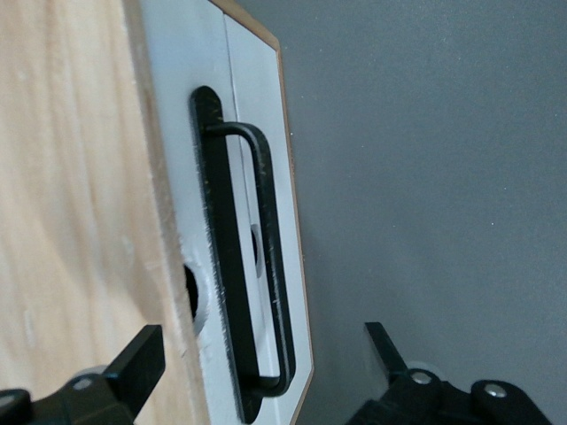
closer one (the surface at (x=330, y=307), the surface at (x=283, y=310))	surface at (x=283, y=310)
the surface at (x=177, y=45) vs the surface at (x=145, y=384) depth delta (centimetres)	3.5
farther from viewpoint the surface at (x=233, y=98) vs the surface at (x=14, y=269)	surface at (x=233, y=98)
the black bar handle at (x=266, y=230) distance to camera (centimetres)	18.9
